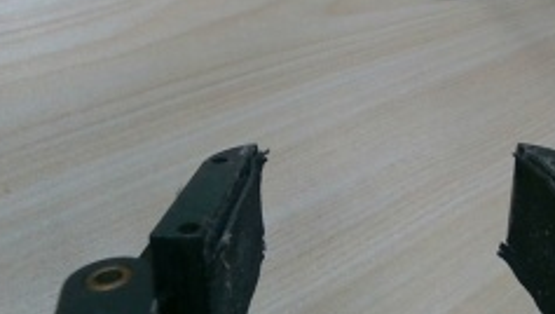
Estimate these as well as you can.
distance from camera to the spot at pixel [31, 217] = 16.2 cm
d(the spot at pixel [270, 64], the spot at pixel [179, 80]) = 3.7 cm
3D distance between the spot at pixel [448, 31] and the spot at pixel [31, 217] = 19.1 cm
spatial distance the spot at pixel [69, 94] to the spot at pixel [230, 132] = 5.6 cm
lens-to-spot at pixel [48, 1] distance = 20.4 cm
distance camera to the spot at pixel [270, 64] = 20.8 cm
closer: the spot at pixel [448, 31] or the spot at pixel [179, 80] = the spot at pixel [179, 80]
